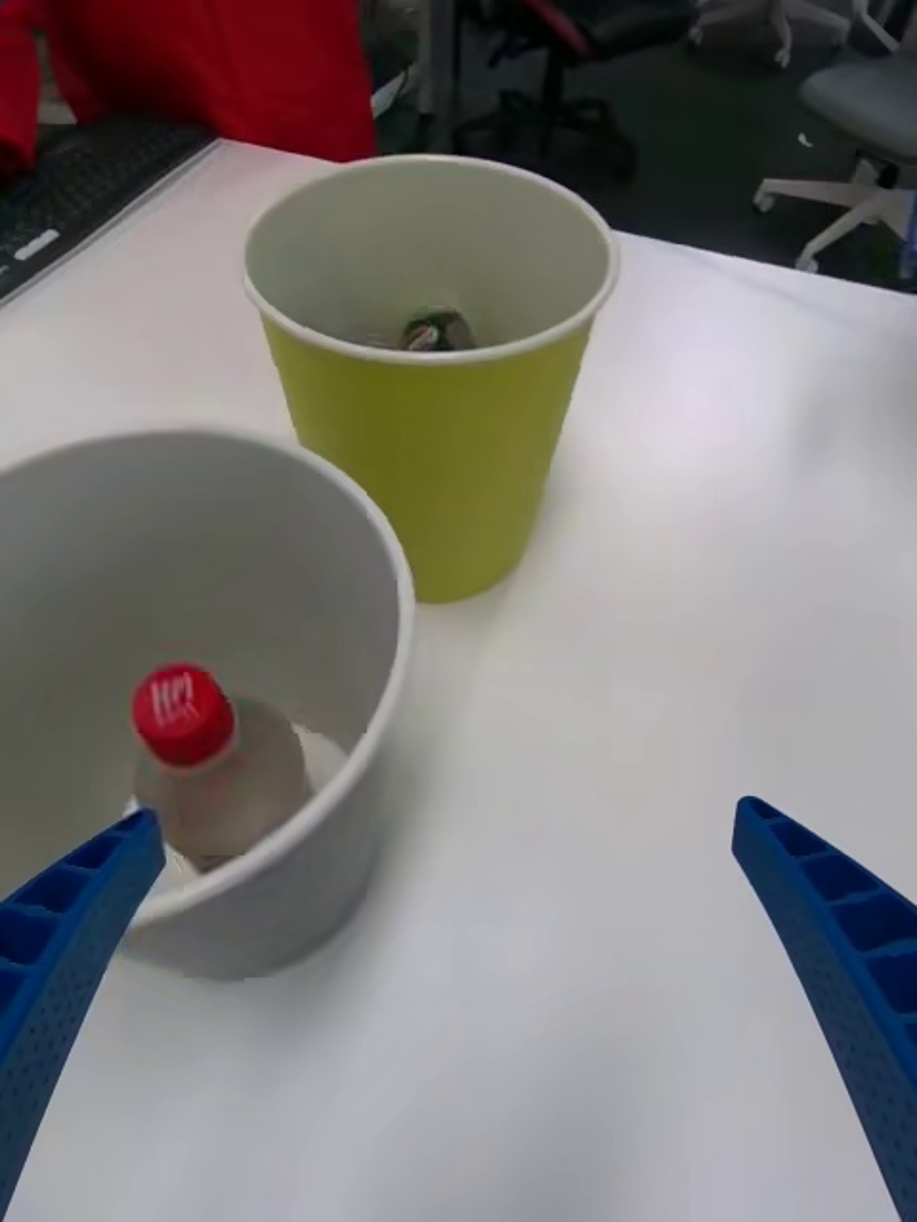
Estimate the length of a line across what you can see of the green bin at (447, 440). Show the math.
Real size ≈ 18.1 cm
Opposite edges: (260, 316), (565, 416)
Size in pixels = √((565 - 260)² + (416 - 316)²) = 321 px
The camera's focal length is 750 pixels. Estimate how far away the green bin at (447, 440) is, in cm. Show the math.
Distance from the camera = focal length · real size / size in pixels = 750 · 18.1 / 321 = 42.3 cm
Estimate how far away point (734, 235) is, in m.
2.38
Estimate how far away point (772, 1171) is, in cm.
36.0
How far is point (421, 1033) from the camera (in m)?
0.39
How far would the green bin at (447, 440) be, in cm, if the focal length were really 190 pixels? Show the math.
Distance from the camera = focal length · real size / size in pixels = 190 · 18.1 / 321 = 10.7 cm
